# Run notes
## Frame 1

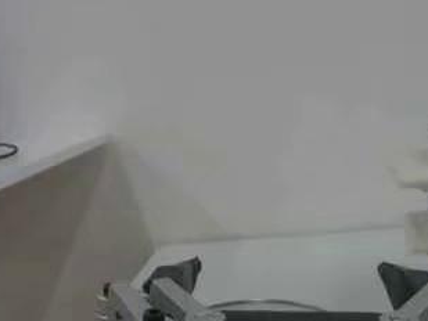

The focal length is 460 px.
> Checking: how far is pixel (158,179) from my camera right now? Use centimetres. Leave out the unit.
79.4
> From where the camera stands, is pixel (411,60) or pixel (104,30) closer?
pixel (411,60)
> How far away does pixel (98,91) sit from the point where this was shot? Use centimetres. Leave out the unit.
78.2
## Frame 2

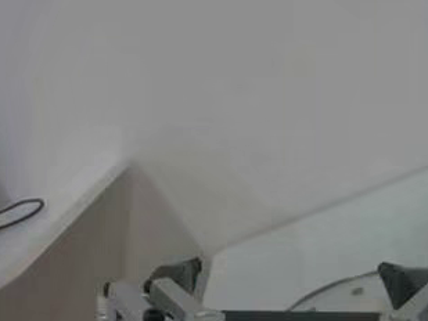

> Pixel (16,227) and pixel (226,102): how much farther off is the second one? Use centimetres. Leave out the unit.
11.8
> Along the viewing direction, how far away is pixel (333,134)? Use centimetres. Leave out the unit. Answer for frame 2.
67.0
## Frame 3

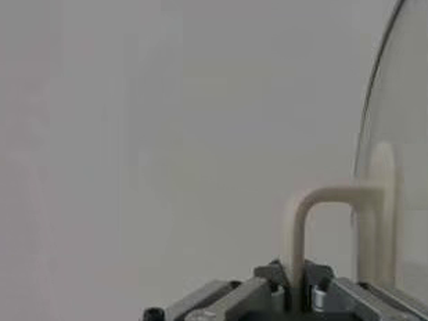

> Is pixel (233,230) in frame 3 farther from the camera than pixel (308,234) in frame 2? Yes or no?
No
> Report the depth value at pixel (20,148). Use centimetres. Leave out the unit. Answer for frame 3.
59.8
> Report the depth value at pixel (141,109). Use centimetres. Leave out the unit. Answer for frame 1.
77.2
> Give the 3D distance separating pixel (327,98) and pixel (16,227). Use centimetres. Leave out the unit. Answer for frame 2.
43.9
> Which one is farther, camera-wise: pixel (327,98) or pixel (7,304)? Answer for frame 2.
pixel (7,304)
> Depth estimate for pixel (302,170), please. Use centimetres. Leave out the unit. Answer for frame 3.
54.7
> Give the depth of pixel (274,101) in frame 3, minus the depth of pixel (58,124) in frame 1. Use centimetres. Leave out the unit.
-25.3
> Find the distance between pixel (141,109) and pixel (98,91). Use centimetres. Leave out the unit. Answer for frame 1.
7.8
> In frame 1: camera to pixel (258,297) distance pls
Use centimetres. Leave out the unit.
58.5
